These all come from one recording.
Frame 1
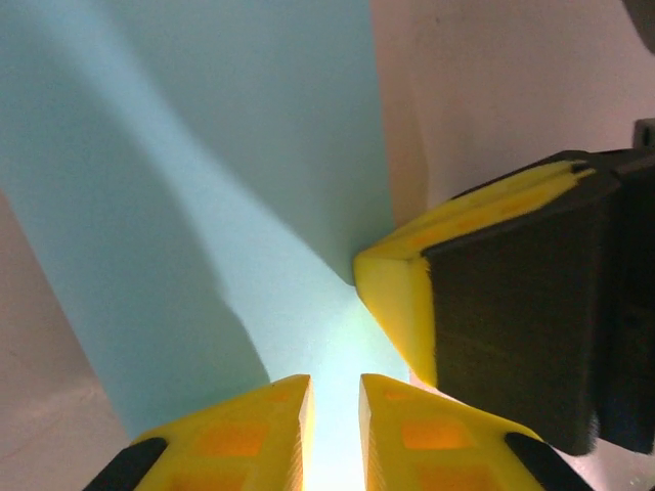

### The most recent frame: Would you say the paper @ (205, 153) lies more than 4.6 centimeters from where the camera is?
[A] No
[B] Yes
[B] Yes

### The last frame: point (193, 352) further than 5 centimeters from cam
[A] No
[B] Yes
[B] Yes

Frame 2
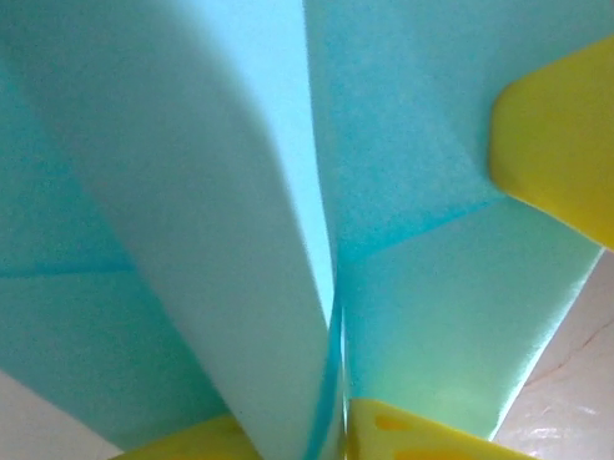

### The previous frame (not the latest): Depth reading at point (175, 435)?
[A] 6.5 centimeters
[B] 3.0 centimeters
[A] 6.5 centimeters

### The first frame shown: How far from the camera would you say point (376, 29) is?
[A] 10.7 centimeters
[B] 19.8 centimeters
[A] 10.7 centimeters

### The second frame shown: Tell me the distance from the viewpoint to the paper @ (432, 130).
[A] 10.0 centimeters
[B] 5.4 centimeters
[A] 10.0 centimeters

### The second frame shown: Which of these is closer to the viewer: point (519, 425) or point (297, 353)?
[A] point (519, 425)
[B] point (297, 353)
[B] point (297, 353)

